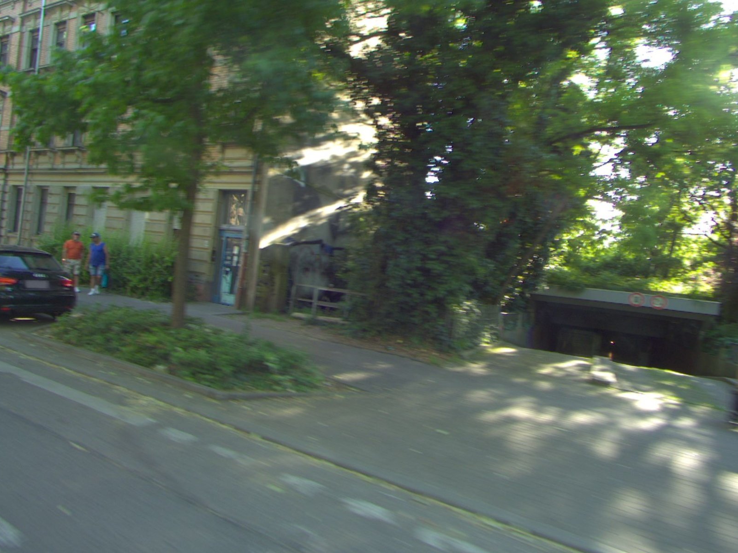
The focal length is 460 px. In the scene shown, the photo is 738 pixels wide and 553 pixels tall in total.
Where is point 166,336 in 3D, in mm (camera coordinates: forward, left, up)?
(7136, 3186, -905)

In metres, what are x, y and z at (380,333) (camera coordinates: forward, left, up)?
(11.40, -0.29, -1.38)

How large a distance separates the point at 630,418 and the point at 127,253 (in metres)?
14.4

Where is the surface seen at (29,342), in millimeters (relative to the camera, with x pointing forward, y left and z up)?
(7329, 5501, -1034)

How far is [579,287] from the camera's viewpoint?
20.6 m

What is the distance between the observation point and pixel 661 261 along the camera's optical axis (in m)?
28.3

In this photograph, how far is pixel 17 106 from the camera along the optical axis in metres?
7.07

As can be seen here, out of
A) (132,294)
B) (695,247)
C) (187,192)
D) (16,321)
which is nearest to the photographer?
(187,192)

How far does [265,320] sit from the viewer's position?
1291cm

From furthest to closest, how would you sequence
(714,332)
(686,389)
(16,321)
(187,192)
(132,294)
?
(714,332), (132,294), (686,389), (16,321), (187,192)

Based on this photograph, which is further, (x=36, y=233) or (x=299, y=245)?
(x=36, y=233)

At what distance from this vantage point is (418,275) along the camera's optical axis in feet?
33.9

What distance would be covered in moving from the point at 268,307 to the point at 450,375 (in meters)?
7.26

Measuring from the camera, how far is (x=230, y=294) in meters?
14.5

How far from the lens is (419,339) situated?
10853mm

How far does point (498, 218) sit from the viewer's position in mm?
10152

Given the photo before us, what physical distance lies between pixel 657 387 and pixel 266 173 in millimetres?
11431

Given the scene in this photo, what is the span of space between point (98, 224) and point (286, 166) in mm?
14288

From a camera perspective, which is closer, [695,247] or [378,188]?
[378,188]

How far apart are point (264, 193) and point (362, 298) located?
4641 mm

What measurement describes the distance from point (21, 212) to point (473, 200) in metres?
19.9

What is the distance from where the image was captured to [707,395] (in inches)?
377

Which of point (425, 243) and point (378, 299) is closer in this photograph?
point (425, 243)
